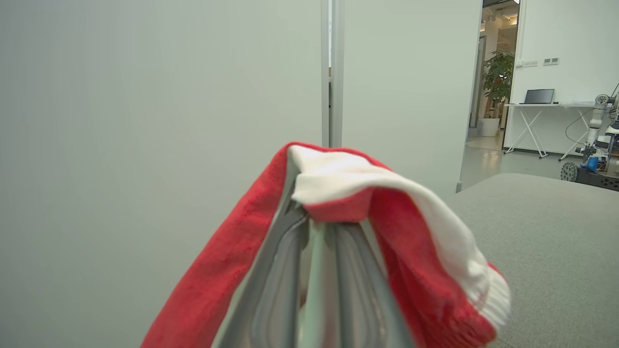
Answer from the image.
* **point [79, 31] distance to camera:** 0.41 metres
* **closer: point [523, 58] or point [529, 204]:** Point [529, 204]
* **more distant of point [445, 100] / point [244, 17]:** Point [445, 100]
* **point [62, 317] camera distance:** 0.51 metres
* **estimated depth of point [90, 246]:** 0.51 metres
